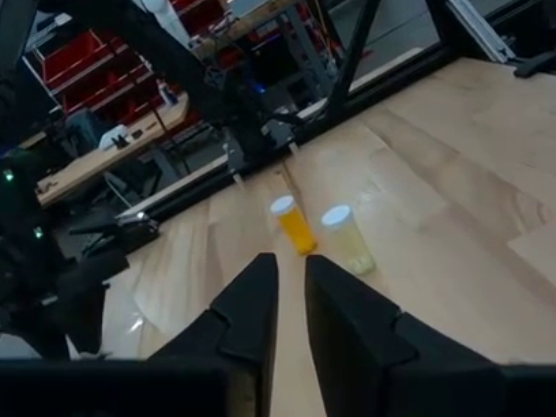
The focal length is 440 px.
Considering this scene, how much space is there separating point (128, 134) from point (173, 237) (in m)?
1.865

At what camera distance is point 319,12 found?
12.279ft

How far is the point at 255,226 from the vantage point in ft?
1.948

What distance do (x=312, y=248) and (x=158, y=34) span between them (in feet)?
1.233

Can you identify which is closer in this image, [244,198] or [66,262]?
[66,262]

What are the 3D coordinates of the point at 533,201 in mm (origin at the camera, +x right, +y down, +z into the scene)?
(214, -6, 378)

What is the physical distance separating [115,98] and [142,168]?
0.744 m

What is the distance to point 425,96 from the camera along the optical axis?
668mm

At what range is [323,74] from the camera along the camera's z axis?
109.89 inches

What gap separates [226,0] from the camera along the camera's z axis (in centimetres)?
252.2

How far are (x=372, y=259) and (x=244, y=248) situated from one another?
0.200 meters

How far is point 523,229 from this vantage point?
357 millimetres

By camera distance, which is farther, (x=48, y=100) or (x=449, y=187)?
(x=48, y=100)

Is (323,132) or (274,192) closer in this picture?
(274,192)

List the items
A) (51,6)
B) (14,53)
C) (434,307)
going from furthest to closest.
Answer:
(51,6) → (14,53) → (434,307)

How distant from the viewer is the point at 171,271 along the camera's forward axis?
0.607 m

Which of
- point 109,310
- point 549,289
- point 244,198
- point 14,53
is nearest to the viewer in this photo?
point 549,289

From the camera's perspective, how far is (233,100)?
0.704m

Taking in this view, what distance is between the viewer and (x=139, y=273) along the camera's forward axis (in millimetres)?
657

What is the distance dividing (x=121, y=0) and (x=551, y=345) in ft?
1.891

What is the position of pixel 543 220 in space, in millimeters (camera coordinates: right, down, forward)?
(208, 9, 355)

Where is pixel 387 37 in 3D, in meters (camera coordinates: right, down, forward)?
(0.880, -1.380, 3.567)

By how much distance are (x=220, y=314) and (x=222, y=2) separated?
287.9cm
